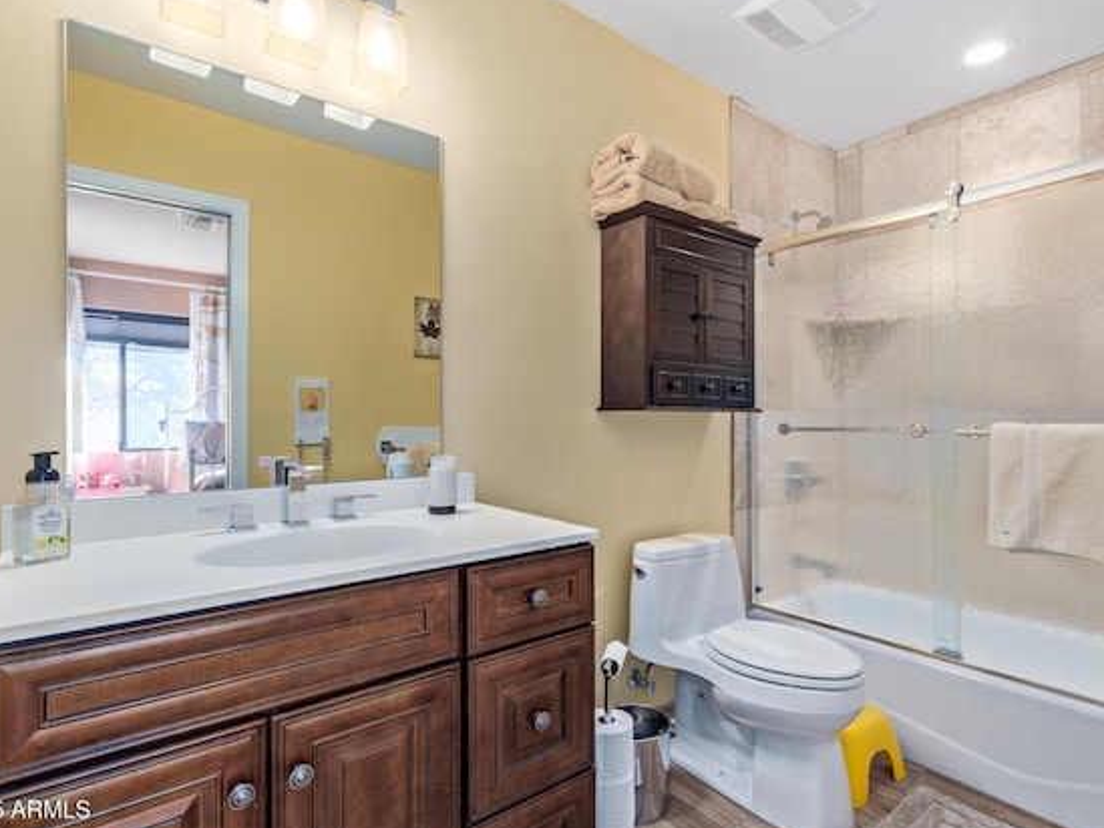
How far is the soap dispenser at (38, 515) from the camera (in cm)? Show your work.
Endpoints: (40, 451), (40, 563)
Real size: about 18.8 cm
Size in pixels = 563 - 451 = 112 px
Focal length: about 610 px
Distance = focal length * real size / size in pixels = 610 * 18.8 / 112 = 102.4 cm
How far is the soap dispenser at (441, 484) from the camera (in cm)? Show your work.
Endpoints: (442, 454), (441, 514)
Real size: about 15.2 cm
Size in pixels = sqrt((442 - 441)^2 + (514 - 454)^2) = 60 px
Distance = focal length * real size / size in pixels = 610 * 15.2 / 60 = 154.5 cm
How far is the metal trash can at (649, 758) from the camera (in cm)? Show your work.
Endpoints: (639, 704), (657, 821)
Real size: about 34.2 cm
Size in pixels = sqrt((657 - 639)^2 + (821 - 704)^2) = 118 px
Distance = focal length * real size / size in pixels = 610 * 34.2 / 118 = 176.8 cm
